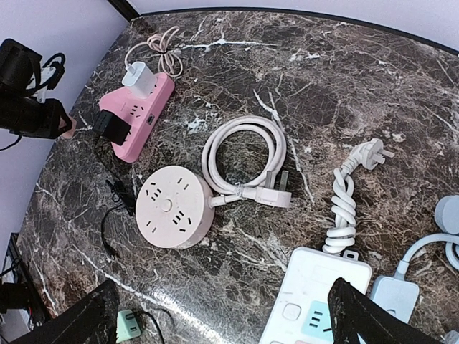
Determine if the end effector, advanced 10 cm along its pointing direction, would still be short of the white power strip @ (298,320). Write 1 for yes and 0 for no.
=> 0
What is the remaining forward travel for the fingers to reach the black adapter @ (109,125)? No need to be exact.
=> 24 cm from the fingertips.
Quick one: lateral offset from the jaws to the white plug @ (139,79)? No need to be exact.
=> Best guess: 12 cm left.
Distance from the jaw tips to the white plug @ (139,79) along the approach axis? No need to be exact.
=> I'd say 28 cm.
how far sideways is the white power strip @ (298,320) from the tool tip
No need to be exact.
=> Roughly 7 cm right for the white power strip @ (298,320).
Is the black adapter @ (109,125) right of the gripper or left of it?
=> Confirmed: left.
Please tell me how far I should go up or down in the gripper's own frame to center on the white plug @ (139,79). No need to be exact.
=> The up/down offset of the white plug @ (139,79) from the tool axis, in the tool frame, is 7 cm up.
